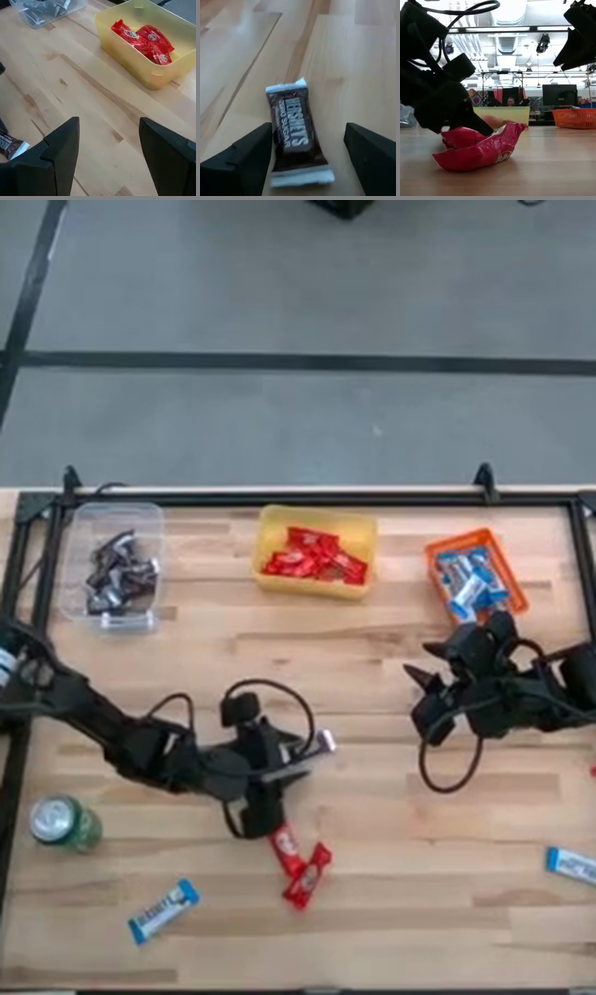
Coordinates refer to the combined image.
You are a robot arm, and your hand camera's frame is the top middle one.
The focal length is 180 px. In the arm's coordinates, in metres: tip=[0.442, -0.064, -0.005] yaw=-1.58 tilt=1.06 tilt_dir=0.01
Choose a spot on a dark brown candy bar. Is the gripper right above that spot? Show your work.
Dark brown candy bar: at (297, 135)
Where the gripper would land: (310, 130)
Gap right in the image: about -0.008 m
Gap up in the image: about -0.005 m
Image right, in the arm's axes = (cos(yaw), sin(yaw)) = (cos(-1.58), sin(-1.58)) = (-0.009, -1.000)
Image up, in the arm's axes = (-sin(yaw), cos(yaw)) = (1.000, -0.009)
Move = gap right * image right + gap up * image up = -0.008 * (-0.009, -1.000) + (-0.005) * (1.000, -0.009) = (-0.005, 0.008) m
New position = tip + move = (0.442, -0.064) + (-0.005, 0.008) = (0.437, -0.056) m
Distance to move = sqrt((-0.005)^2 + 0.008^2) = 0.009 m
Lined up (within 0.02 m)? 0.009 < 0.02, so yes
